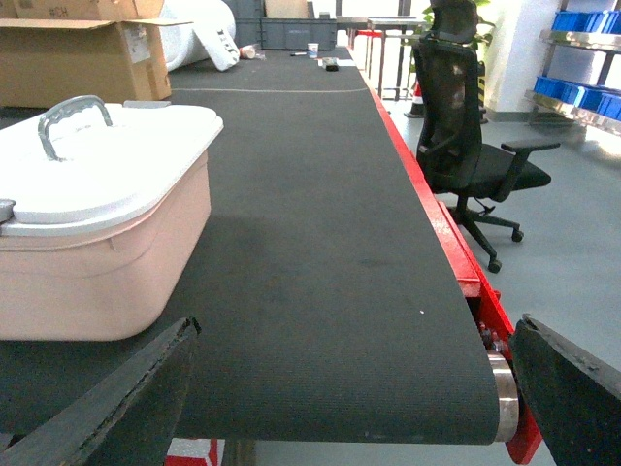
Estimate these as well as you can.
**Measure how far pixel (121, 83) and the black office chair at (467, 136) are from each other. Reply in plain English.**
About 1279mm, straight-line.

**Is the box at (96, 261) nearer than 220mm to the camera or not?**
no

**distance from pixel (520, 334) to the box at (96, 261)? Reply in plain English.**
~306mm

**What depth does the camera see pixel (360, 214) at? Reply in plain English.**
About 629mm.

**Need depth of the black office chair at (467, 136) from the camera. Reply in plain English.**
Roughly 1590mm from the viewpoint.

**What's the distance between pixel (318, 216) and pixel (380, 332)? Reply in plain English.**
Roughly 265mm.

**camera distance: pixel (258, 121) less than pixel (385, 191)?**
no

